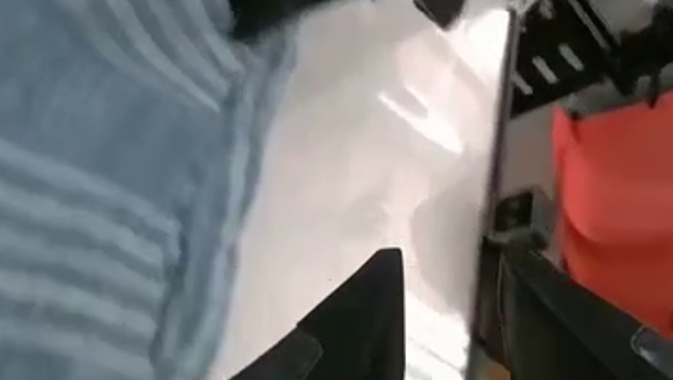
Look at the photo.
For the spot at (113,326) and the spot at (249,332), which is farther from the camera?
The spot at (249,332) is farther.

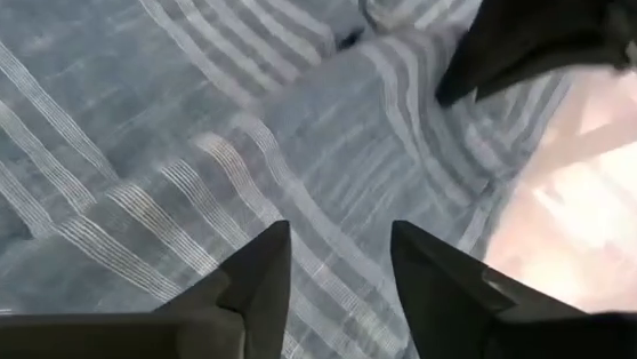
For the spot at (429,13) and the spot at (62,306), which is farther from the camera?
The spot at (429,13) is farther.

